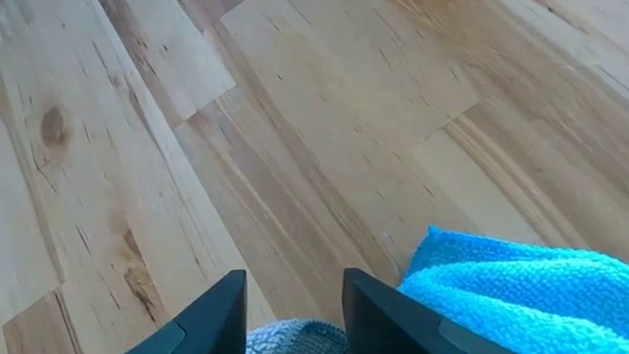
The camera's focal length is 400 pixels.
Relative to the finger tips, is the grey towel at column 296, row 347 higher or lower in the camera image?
lower

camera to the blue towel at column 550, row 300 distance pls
12.0 cm

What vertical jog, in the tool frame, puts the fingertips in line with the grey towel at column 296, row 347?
down 3.7 cm

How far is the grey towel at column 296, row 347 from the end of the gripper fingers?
4.2 cm

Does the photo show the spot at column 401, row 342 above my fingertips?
no

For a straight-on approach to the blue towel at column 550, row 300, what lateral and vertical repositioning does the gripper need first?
right 7.7 cm and down 1.0 cm

